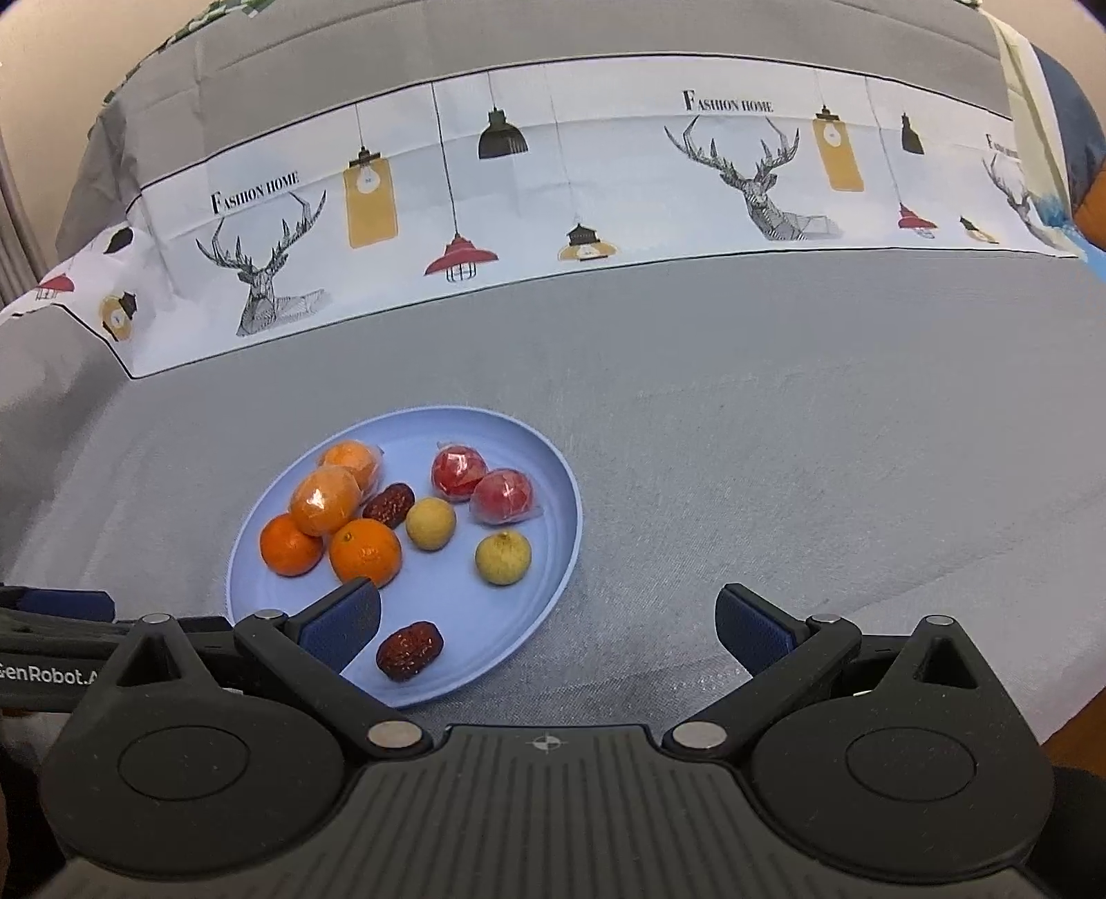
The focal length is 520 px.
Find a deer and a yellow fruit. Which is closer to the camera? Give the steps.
Deer: at (778, 226), depth ≈ 53.0 cm
Yellow fruit: at (432, 519), depth ≈ 26.2 cm
Depths: 26.2 < 53.0
Closer: yellow fruit
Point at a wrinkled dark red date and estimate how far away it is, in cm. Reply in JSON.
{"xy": [416, 644], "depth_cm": 21.4}
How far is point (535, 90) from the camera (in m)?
0.501
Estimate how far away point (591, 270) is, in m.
0.492
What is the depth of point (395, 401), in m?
0.379
